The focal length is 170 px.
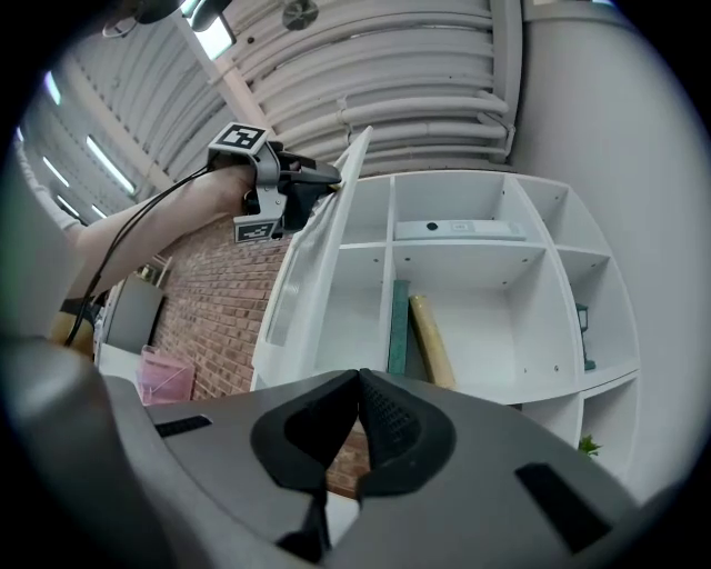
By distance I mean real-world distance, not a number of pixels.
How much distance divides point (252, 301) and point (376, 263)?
0.826 metres

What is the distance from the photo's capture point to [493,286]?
49.2 centimetres

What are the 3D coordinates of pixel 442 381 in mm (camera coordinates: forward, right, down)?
(319, 182, 221)

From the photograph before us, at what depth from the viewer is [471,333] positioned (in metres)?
0.477

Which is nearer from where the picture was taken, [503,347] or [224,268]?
[503,347]

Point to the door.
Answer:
(307, 278)

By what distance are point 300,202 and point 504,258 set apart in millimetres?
504

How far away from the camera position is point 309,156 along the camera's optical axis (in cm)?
102.8

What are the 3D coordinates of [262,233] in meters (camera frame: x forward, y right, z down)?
(0.196, -0.127, -0.062)

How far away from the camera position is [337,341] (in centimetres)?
57.3

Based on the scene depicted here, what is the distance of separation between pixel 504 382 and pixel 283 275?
743 mm

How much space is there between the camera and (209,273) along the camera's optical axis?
1226 millimetres

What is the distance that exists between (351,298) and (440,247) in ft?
1.199

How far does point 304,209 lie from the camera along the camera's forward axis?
0.797ft

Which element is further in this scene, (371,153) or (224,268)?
(224,268)

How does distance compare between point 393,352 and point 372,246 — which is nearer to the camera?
point 393,352

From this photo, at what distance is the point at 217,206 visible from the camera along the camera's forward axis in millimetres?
165

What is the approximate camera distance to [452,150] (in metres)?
0.867
